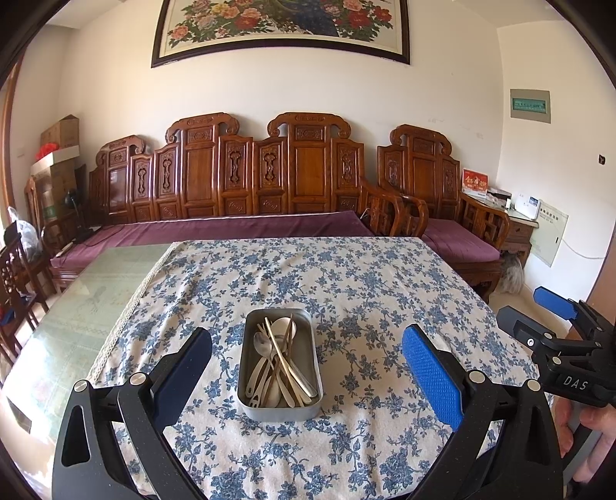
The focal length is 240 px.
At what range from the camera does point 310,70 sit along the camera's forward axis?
3.799 feet

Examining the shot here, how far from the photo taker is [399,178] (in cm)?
145.0

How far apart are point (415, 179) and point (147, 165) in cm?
186.8

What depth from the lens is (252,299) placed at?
55.1 cm

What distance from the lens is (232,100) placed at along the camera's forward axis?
1206 millimetres

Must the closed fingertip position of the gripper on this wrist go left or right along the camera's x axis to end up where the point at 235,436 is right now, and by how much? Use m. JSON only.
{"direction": "left", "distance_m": 0.105}

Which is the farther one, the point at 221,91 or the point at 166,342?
the point at 221,91

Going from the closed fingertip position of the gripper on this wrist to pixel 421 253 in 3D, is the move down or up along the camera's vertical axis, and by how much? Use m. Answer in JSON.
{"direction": "up", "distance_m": 0.065}

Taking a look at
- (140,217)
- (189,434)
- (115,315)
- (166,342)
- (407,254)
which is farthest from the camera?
(140,217)

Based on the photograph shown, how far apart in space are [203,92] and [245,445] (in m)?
1.744

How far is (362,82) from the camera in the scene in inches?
47.69

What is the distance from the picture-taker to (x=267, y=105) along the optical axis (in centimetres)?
125.3

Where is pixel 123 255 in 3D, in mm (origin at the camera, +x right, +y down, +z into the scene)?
(-709, -24, 711)

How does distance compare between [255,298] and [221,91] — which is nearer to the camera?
[255,298]

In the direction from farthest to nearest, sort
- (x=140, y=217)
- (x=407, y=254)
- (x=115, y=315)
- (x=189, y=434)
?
(x=140, y=217) → (x=407, y=254) → (x=115, y=315) → (x=189, y=434)

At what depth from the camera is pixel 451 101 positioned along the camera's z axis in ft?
4.109

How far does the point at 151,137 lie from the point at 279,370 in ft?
5.621

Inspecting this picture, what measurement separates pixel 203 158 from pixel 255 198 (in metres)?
0.443

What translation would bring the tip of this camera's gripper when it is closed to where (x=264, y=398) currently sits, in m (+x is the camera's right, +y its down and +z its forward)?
(-0.067, 0.179, 0.192)

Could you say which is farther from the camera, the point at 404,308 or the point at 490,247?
the point at 490,247

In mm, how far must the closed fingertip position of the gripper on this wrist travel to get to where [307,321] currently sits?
326

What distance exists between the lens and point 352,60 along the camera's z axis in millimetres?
1128

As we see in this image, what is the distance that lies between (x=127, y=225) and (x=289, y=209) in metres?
1.165

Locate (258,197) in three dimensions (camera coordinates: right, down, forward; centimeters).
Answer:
(-30.3, -39.7, 141.1)

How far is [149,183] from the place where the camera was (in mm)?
1298

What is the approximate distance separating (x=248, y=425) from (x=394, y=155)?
1.622 metres

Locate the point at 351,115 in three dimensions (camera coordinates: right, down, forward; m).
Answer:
(0.285, -0.958, 1.320)
